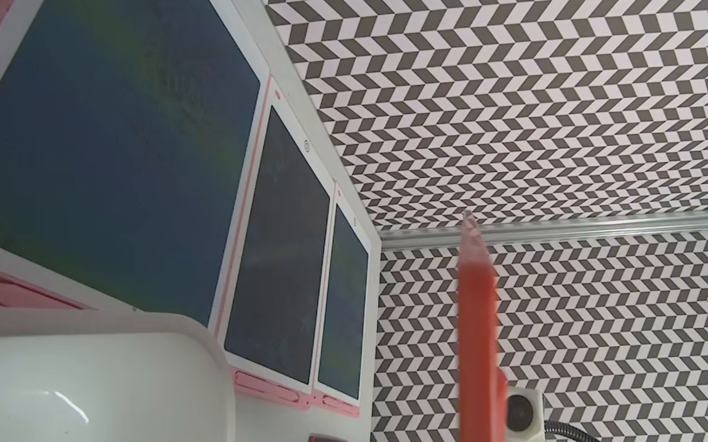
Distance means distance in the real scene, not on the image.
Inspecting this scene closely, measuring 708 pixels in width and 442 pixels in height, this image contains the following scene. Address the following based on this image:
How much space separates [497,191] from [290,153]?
0.402 meters

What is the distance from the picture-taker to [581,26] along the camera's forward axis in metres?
0.434

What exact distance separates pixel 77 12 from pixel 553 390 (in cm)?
79.5

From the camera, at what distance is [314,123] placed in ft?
1.928

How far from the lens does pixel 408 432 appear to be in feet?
2.536

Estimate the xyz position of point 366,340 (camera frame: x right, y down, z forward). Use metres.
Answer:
(0.029, 0.202, 0.761)

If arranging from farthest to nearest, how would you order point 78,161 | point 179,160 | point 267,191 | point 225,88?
point 267,191 → point 225,88 → point 179,160 → point 78,161

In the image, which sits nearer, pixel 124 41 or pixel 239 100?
pixel 124 41

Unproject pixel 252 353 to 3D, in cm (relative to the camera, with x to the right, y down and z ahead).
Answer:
(-8.7, 11.5, 41.4)

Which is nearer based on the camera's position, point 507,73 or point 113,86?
point 113,86

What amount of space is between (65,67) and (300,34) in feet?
0.896

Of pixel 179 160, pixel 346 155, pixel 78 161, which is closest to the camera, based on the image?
pixel 78 161

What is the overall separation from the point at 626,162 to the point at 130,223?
68.3 centimetres

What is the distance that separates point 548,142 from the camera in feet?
2.008

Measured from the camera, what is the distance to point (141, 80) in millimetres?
306

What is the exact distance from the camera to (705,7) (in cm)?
39.3

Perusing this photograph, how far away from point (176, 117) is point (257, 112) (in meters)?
0.123

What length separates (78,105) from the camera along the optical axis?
261mm

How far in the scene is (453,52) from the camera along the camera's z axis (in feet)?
1.606

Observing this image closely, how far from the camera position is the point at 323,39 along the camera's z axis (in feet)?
1.605

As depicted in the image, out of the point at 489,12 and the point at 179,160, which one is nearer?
the point at 179,160

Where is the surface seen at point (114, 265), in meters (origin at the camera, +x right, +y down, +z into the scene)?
(-0.134, 0.025, 0.279)

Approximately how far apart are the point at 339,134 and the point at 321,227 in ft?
0.431
